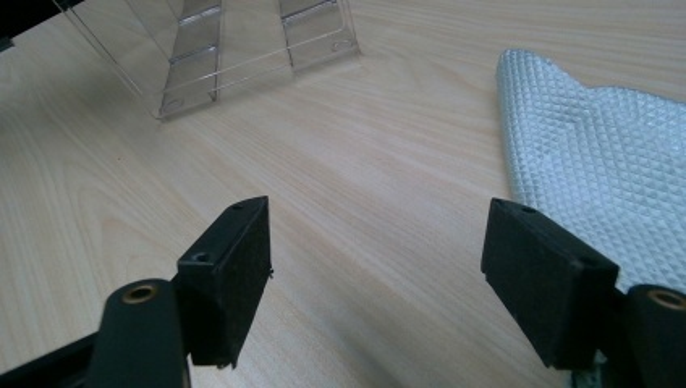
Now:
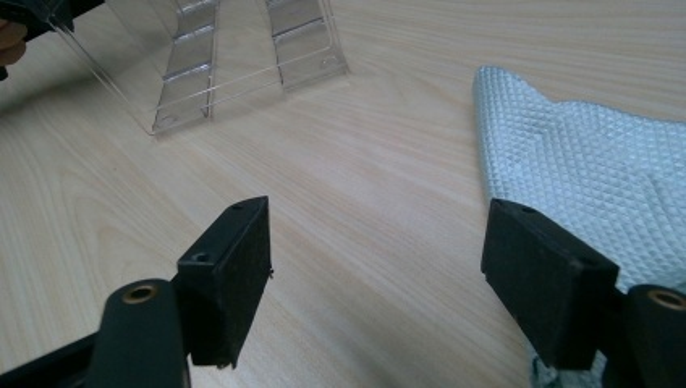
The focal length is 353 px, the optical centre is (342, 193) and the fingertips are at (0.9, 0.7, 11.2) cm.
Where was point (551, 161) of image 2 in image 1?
[585, 152]
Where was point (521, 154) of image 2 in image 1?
[551, 144]
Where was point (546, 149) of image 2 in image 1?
[579, 139]
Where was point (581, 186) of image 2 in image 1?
[620, 180]
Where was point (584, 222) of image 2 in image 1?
[623, 219]
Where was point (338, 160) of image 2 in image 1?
[352, 150]
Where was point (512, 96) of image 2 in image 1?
[541, 81]
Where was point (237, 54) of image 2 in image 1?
[244, 36]
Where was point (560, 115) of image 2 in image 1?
[595, 102]
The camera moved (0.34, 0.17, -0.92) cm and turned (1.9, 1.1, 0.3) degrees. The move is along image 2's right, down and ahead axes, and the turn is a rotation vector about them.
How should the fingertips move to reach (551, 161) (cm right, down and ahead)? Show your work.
In image 1: (585, 152)
Lens distortion: small
Corrected for the turn = (585, 152) rotated by (-1.9, -1.1, -0.3) degrees = (574, 163)
Shift in x = 574 - 551 = 23 px
Pixels from centre = 574 - 342 = 232 px
Depth = (focal length * move right - pixels from centre * move ahead) / shift = (353 * 0.34 - 232 * (-0.92)) / 23 = (120.02 - (-213.44)) / 23 = 333.46 / 23 = 14.5 cm
Right of the camera = (x - centre x) * depth / focal length = (551 - 342) * 14.5 / 353 = 8.6 cm
Down from the camera = (y - centre y) * depth / focal length = (161 - 193) * 14.5 / 353 = -1.3 cm
Offset = (right, down, depth) - fingertips = (8.6, -1.3, 14.5) - (0.9, 0.7, 11.2) = (7.7, -2.0, 3.3) cm
Is that point where the fingertips would close? no
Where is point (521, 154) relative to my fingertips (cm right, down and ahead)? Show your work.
In image 1: (551, 144)
Lens distortion: small
Corrected for the turn = (551, 144) rotated by (-1.9, -1.1, -0.3) degrees = (541, 155)
Shift in x = 541 - 521 = 20 px
Pixels from centre = 541 - 342 = 199 px
Depth = (focal length * move right - pixels from centre * move ahead) / shift = (353 * 0.34 - 199 * (-0.92)) / 20 = (120.02 - (-183.08)) / 20 = 303.1 / 20 = 15.2 cm
Right of the camera = (x - centre x) * depth / focal length = (521 - 342) * 15.2 / 353 = 7.7 cm
Down from the camera = (y - centre y) * depth / focal length = (154 - 193) * 15.2 / 353 = -1.7 cm
Offset = (right, down, depth) - fingertips = (7.7, -1.7, 15.2) - (0.9, 0.7, 11.2) = (6.8, -2.4, 4.0) cm
Is that point where the fingertips would close? no
